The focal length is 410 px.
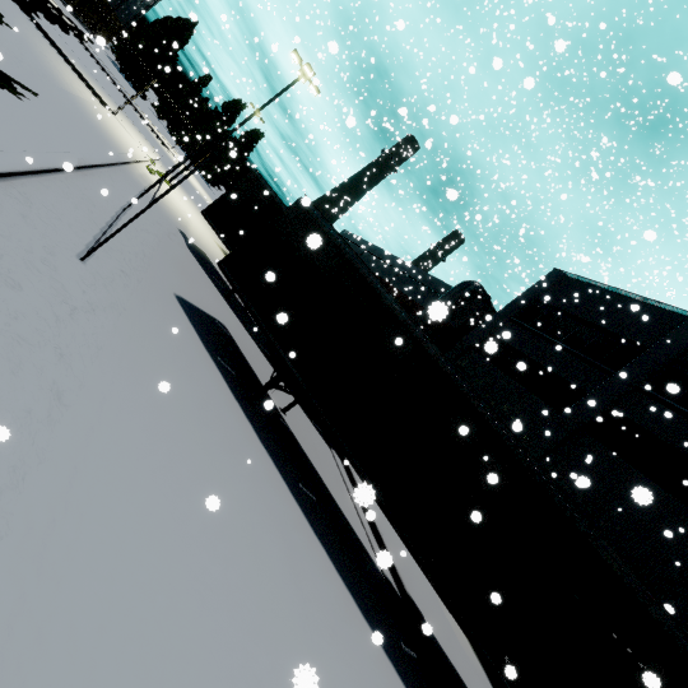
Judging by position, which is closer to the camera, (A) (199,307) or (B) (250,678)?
(B) (250,678)

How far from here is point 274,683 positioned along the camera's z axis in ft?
14.2

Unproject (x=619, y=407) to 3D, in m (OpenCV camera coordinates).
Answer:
(11.21, 2.56, 17.12)

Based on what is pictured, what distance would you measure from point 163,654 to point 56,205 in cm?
732

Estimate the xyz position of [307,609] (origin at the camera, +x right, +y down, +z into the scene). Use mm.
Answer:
(-536, 3793, 5887)

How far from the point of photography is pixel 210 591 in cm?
435

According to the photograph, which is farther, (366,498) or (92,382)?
(92,382)

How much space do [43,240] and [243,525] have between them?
16.9 feet

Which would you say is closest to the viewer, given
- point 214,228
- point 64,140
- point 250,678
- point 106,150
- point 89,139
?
point 250,678

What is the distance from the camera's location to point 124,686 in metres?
2.93

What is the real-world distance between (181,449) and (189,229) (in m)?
15.7

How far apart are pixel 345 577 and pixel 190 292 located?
8.47 metres

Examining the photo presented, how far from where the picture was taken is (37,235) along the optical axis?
5.82m

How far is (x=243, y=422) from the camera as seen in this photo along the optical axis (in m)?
8.59

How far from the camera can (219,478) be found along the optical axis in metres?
6.12

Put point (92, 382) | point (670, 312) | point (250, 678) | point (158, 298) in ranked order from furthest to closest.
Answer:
point (670, 312)
point (158, 298)
point (92, 382)
point (250, 678)

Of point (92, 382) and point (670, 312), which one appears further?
point (670, 312)

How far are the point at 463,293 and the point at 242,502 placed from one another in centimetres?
2318

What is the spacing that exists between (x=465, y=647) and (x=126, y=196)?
17800 millimetres

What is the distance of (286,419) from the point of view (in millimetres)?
11740

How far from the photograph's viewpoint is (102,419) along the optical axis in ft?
15.1

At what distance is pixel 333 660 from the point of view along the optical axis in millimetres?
5606

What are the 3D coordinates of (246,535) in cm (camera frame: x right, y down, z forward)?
(-138, 268, 572)
